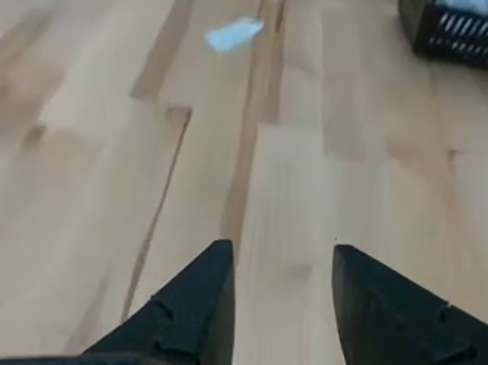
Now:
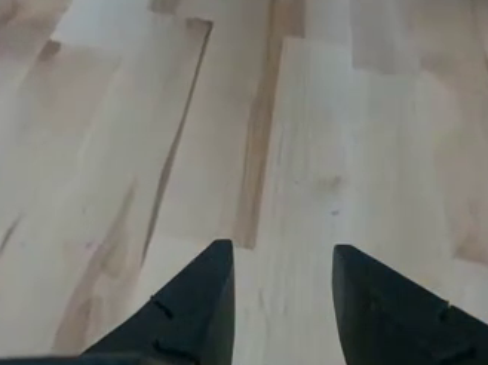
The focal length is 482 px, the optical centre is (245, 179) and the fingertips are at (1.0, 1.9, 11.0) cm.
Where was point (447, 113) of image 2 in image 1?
[412, 200]
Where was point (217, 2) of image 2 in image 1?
[196, 89]
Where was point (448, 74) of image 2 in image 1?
[413, 162]
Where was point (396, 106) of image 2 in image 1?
[364, 193]
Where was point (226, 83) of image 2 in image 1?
[201, 170]
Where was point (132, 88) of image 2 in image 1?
[113, 174]
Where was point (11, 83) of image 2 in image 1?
out of view
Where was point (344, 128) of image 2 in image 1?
[314, 216]
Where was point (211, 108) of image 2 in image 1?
[186, 196]
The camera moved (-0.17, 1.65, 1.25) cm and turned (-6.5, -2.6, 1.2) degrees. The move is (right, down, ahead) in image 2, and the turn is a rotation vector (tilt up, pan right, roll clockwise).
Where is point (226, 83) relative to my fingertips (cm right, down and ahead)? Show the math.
Match in image 1: (201, 170)
Lens distortion: small
Without the rotation = (201, 170) rotated by (6.5, 2.6, -1.2) degrees = (222, 116)
Shift in y = 116 − 83 = 33 px
Pixels from centre = 116 − 179 = -63 px
Depth = (focal length × move down − pixels from centre × move ahead) / shift = (482 × 1.65 − (-63) × 1.25) / 33 = (795.3 − (-78.75)) / 33 = 874.05 / 33 = 26.5 cm
Right of the camera = (x − centre x) × depth / focal length = (226 − 245) × 26.5 / 482 = -1.0 cm
Down from the camera = (y − centre y) × depth / focal length = (83 − 179) × 26.5 / 482 = -5.3 cm
From the fingertips = (right, down, depth) − fingertips = (-1.0, -5.3, 26.5) − (1.0, 1.9, 11.0) = (-2.0, -7.2, 15.5) cm
Between the fingers? no
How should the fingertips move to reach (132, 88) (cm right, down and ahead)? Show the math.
Match in image 1: (113, 174)
Lens distortion: small
Without the rotation = (113, 174) rotated by (6.5, 2.6, -1.2) degrees = (135, 122)
Shift in y = 122 − 88 = 34 px
Pixels from centre = 122 − 179 = -57 px
Depth = (focal length × move down − pixels from centre × move ahead) / shift = (482 × 1.65 − (-57) × 1.25) / 34 = (795.3 − (-71.25)) / 34 = 866.55 / 34 = 25.5 cm
Right of the camera = (x − centre x) × depth / focal length = (132 − 245) × 25.5 / 482 = -6.0 cm
Down from the camera = (y − centre y) × depth / focal length = (88 − 179) × 25.5 / 482 = -4.8 cm
From the fingertips = (right, down, depth) − fingertips = (-6.0, -4.8, 25.5) − (1.0, 1.9, 11.0) = (-7.0, -6.7, 14.5) cm
Between the fingers? no
